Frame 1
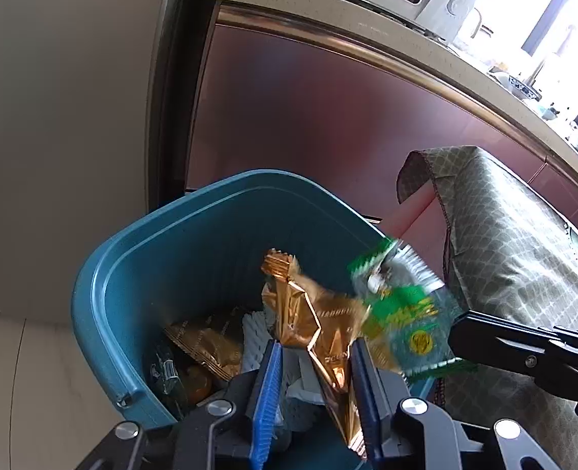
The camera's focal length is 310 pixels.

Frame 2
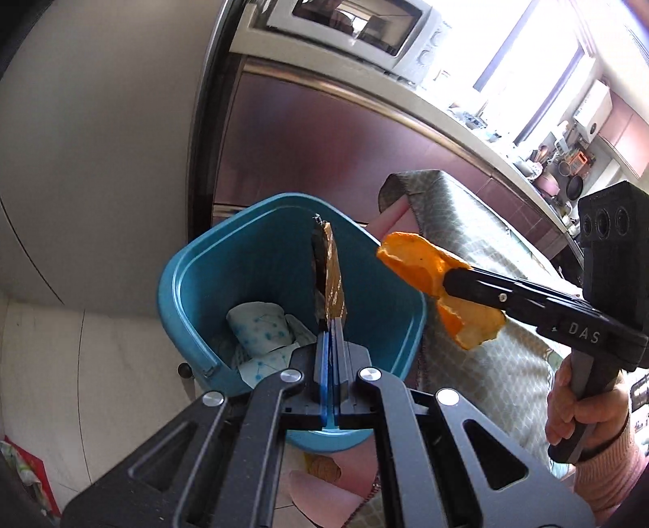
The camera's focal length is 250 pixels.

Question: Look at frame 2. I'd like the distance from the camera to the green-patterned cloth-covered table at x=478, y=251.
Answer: approx. 248 millimeters

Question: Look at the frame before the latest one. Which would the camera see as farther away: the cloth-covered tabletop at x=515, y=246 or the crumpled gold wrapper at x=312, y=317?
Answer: the cloth-covered tabletop

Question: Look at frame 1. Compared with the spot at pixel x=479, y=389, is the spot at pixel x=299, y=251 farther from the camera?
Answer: yes

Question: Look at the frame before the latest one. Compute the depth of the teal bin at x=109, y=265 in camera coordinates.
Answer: approx. 154 millimeters

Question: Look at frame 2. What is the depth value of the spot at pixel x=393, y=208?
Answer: approx. 428 millimeters

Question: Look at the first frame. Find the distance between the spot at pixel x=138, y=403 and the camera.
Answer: approx. 110 millimeters

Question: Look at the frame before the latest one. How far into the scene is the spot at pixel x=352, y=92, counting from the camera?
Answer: approx. 427 millimeters

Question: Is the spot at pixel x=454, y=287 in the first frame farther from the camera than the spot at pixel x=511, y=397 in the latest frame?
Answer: yes

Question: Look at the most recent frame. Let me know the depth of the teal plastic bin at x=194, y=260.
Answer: approx. 175 millimeters

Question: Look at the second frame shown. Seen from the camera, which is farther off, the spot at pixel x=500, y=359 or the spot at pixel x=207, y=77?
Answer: the spot at pixel x=207, y=77

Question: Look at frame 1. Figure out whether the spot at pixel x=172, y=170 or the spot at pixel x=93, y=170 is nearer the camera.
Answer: the spot at pixel x=93, y=170

